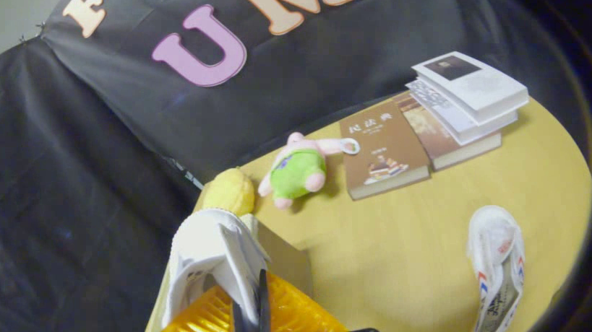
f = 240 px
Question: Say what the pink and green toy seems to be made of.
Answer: Soft plush fabric

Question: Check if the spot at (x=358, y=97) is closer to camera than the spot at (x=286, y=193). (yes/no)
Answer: No

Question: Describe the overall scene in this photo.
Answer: A light wood-coloured table with a curved edge holds books, a green and pink plush toy, a yellow object and a white item with red and blue marks. Dark fabric hangs behind it with large cut-out letters attached. Part of a gripper with orange pieces shows at the bottom edge.

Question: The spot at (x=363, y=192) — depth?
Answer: 450 mm from the camera.

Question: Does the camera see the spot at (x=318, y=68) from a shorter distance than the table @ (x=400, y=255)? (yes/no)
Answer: No

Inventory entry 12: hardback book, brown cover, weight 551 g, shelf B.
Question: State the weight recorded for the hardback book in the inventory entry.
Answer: 551 g

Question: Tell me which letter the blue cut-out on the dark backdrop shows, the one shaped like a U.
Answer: It is a U, but it's purple, not blue.

